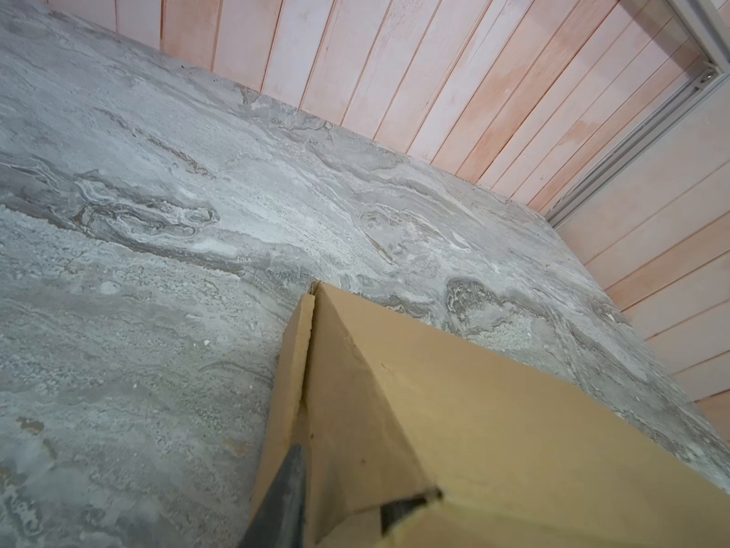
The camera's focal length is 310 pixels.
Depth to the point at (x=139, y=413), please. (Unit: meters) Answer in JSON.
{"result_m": 0.158}
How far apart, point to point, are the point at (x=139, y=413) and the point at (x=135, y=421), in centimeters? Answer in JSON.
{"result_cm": 0.4}
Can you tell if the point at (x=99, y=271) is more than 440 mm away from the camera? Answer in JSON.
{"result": false}
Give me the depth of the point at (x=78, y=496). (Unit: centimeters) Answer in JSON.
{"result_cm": 12.8}
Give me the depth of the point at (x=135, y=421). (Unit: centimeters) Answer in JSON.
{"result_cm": 15.5}
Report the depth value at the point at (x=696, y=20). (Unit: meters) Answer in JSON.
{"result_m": 0.547}
